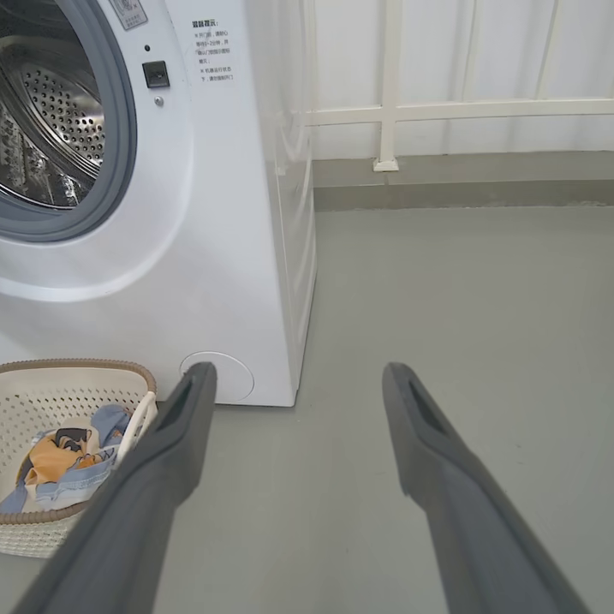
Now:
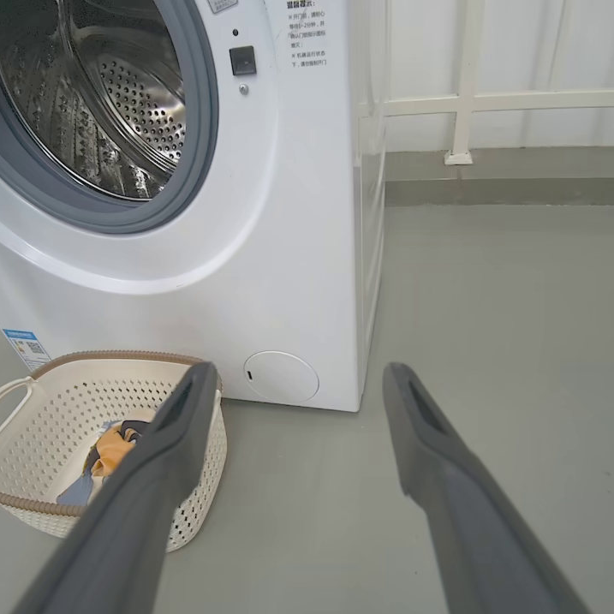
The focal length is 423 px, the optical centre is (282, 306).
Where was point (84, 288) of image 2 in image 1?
[11, 297]
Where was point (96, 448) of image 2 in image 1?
[29, 458]
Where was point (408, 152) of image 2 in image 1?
[338, 160]
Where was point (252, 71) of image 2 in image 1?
[165, 84]
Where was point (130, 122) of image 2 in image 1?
[57, 131]
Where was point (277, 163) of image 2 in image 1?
[195, 171]
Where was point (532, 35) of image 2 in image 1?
[447, 50]
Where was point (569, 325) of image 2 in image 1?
[484, 316]
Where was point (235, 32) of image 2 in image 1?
[146, 47]
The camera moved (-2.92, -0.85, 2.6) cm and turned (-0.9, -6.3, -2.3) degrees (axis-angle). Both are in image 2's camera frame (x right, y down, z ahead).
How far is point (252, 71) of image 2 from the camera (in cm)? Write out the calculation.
Same point in image 1: (165, 84)
Lens distortion: small
Without the rotation = (165, 84) rotated by (0.9, 6.3, 2.3) degrees = (222, 77)
Disparity in x = 222 - 252 = -30 px
Pixels from centre = 222 - 282 = -60 px
Depth = (focal length * move right - pixels from centre * move ahead) / disparity = (423 * (-2.92) - (-60) * 2.6) / (-30) = (-1235.16 - (-156)) / (-30) = -1079.16 / (-30) = 36.0 cm
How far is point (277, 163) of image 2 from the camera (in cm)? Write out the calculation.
Same point in image 1: (195, 171)
Lens distortion: small
Without the rotation = (195, 171) rotated by (0.9, 6.3, 2.3) degrees = (248, 163)
Disparity in x = 248 - 277 = -29 px
Pixels from centre = 248 - 282 = -34 px
Depth = (focal length * move right - pixels from centre * move ahead) / disparity = (423 * (-2.92) - (-34) * 2.6) / (-29) = (-1235.16 - (-88.4)) / (-29) = -1146.76 / (-29) = 39.5 cm
